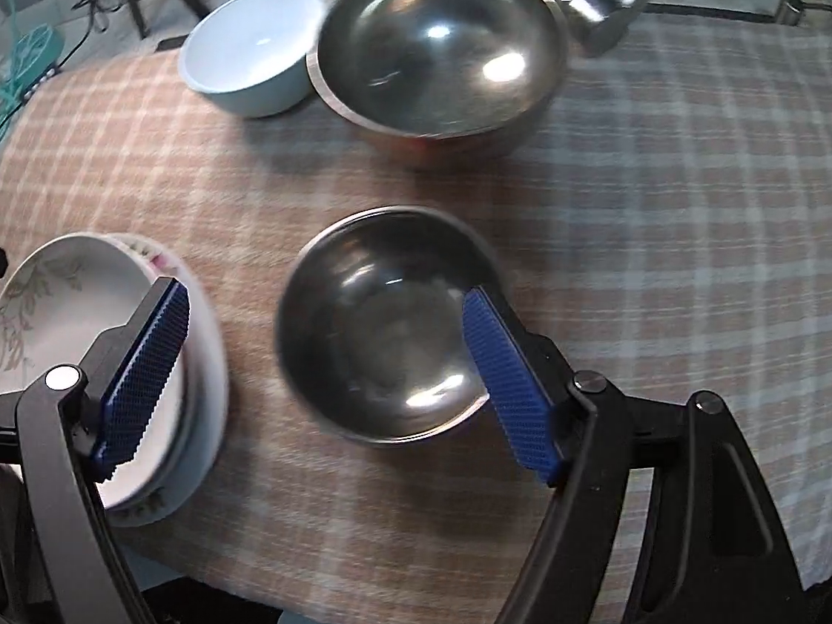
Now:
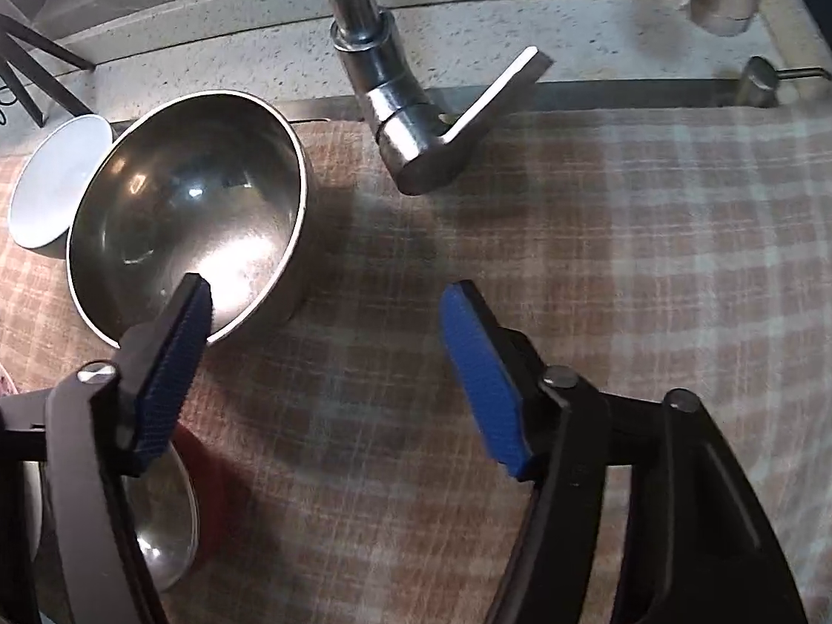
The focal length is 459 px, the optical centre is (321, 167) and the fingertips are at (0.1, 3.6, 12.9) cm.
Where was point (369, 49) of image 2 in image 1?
out of view
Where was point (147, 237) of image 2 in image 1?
[387, 64]
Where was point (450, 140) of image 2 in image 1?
[624, 10]
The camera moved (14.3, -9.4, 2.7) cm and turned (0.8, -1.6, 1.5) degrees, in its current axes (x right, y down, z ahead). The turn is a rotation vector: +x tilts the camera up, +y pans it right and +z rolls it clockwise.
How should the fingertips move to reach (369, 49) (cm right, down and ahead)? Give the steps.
Match in image 1: out of view, so can't triangulate
Estimated depth ≈ 22.5 cm
Right of the camera = (x − centre x) × depth ÷ focal length = (369 − 321) × 22.5 ÷ 459 = 2.4 cm
Down from the camera = (y − centre y) × depth ÷ focal length = (49 − 167) × 22.5 ÷ 459 = -5.8 cm
Offset = (right, down, depth) − fingertips = (2.4, -5.8, 22.5) − (0.1, 3.6, 12.9) = (2.3, -9.4, 9.6) cm
Between the fingers? no
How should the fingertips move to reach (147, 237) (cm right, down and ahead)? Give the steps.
Match in image 1: (387, 64)
Lens distortion: small
Corrected for the turn = (387, 64) rotated by (-0.8, 1.6, -1.5) degrees = (397, 68)
Parallax in x = 397 − 147 = 250 px
Pixels from centre = 397 − 321 = 76 px
Depth = (focal length × move right − pixels from centre × move ahead) ÷ parallax = (459 × 14.3 − 76 × 2.7) ÷ 250 = (6563.7 − 205.2) ÷ 250 = 6358.5 ÷ 250 = 25.4 cm
Right of the camera ≈ -10.2 cm
Down from the camera ≈ 4.1 cm
Offset = (right, down, depth) − fingertips = (-10.2, 4.1, 25.4) − (0.1, 3.6, 12.9) = (-10.3, 0.5, 12.5) cm
Between the fingers? no
